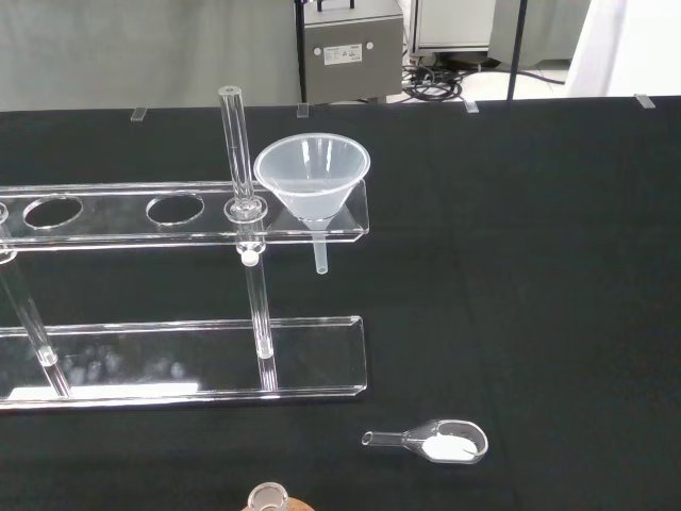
Depth of the funnel from the viewer (millimetres)? Tell me briefly.
Answer:
About 538 mm from the camera.
